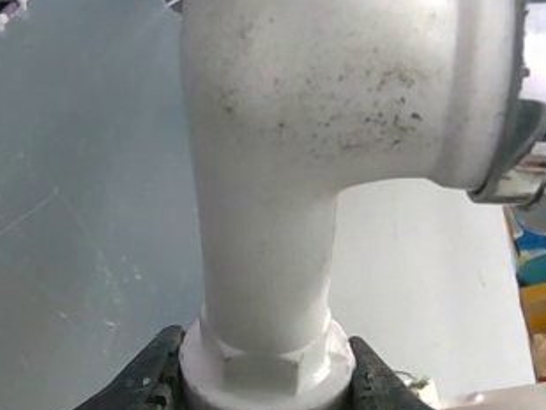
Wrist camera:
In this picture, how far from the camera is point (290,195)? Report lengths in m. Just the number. 0.088
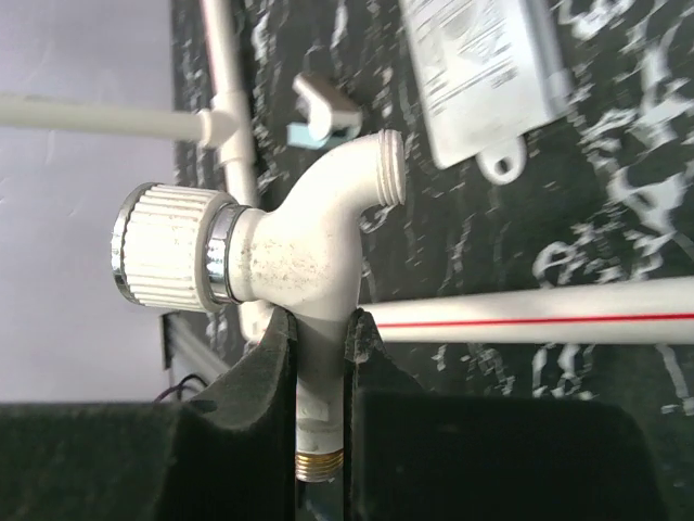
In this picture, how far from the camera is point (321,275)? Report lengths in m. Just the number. 0.127
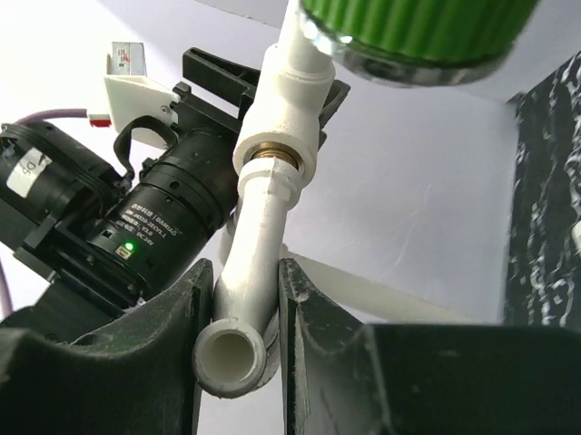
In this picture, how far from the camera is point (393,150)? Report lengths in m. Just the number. 0.705
